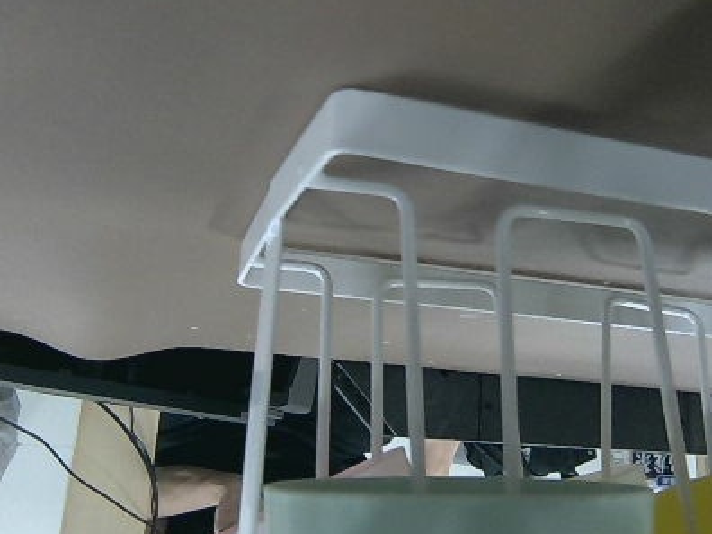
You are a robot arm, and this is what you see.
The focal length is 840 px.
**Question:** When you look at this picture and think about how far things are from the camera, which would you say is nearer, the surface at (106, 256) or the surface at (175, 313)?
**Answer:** the surface at (106, 256)

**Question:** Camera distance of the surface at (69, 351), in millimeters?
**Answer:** 502 millimetres

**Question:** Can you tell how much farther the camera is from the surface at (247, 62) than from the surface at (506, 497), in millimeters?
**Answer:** 30 millimetres

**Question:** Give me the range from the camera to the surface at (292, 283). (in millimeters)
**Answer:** 287 millimetres

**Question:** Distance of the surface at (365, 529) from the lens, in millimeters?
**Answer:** 136 millimetres

